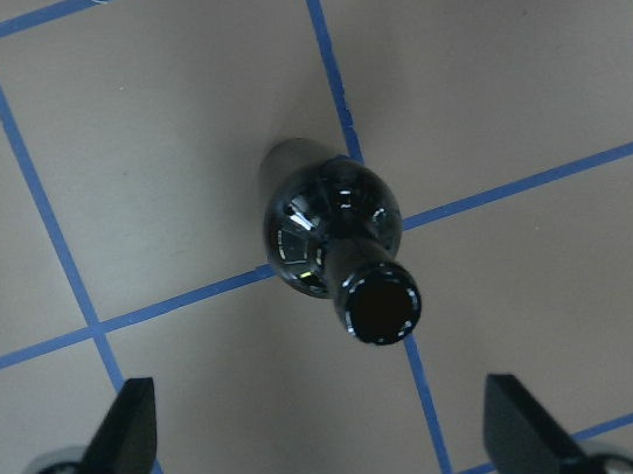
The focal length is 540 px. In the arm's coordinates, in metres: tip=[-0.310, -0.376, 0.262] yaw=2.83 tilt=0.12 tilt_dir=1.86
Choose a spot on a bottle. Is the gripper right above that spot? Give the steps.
Bottle: pixel (332, 222)
Where the gripper would land: (284, 270)
Offset right in the image ≈ 0.021 m
Offset up in the image ≈ 0.026 m
Image right, in the arm's axes = (cos(yaw), sin(yaw)) = (cos(2.83), sin(2.83)) = (-0.952, 0.307)
Image up, in the arm's axes = (-sin(yaw), cos(yaw)) = (-0.307, -0.952)
Move = offset right * image right + offset up * image up = 0.021 * (-0.952, 0.307) + 0.026 * (-0.307, -0.952) = (-0.028, -0.018) m
Goal = tip + move = (-0.310, -0.376) + (-0.028, -0.018) = (-0.338, -0.394) m
Length of the move = sqrt((-0.028)^2 + (-0.018)^2) = 0.033 m
Lined up (within 0.02 m)? 0.033 >= 0.02, so no
